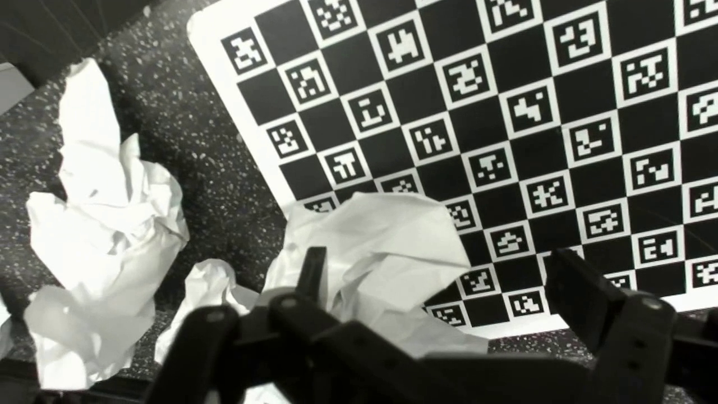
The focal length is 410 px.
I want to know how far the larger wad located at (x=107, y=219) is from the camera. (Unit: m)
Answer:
0.196 m
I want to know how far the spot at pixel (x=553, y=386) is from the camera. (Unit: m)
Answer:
0.087 m
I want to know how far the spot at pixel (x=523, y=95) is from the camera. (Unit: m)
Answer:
0.158 m
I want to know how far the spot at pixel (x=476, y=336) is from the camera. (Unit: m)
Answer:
0.222 m
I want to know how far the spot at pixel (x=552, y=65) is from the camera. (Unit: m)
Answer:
0.152 m
